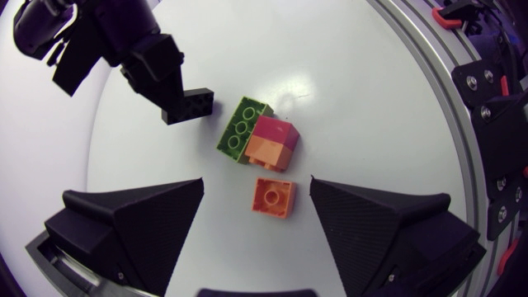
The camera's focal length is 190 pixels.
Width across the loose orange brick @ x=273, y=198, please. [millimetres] Approx. 36 mm
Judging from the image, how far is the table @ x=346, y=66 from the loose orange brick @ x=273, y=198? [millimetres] Approx. 153 mm
